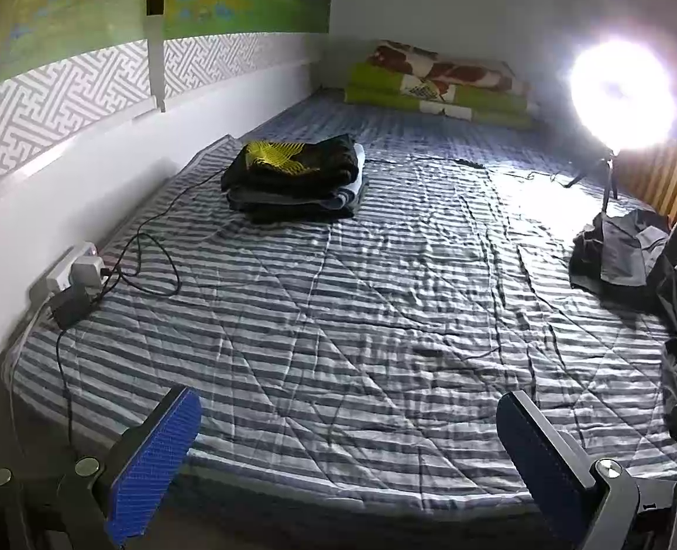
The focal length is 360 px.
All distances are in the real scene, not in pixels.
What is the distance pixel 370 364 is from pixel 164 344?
0.913 ft

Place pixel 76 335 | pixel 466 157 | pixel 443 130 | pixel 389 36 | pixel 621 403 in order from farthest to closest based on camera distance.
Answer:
pixel 389 36
pixel 443 130
pixel 466 157
pixel 76 335
pixel 621 403

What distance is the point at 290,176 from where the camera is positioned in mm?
625

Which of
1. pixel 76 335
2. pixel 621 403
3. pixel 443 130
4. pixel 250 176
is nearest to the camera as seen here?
pixel 621 403

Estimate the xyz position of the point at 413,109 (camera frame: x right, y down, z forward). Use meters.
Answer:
(0.343, -0.768, 1.518)

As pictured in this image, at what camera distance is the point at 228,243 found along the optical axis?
633 millimetres

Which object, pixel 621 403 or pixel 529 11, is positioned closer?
pixel 621 403

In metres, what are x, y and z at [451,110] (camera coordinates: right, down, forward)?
(0.509, -0.755, 1.469)

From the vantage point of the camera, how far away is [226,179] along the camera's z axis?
2.130 ft

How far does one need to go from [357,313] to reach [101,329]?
39.3cm

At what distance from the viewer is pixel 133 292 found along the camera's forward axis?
1.734 feet

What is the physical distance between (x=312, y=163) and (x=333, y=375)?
1.397ft

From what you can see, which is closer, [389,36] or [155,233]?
[155,233]

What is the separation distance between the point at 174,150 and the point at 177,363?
2.094 feet

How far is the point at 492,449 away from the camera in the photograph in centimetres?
32.8

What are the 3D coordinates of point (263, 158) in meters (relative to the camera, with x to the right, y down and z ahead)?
(-0.151, -0.232, 0.683)

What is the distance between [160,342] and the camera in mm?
448

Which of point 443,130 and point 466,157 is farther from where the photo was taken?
point 443,130

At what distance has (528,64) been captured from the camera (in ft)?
5.170

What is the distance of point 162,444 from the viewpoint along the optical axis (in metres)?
0.085

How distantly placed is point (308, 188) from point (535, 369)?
0.473 metres

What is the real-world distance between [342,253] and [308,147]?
304 mm

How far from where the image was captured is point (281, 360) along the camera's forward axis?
0.433 meters
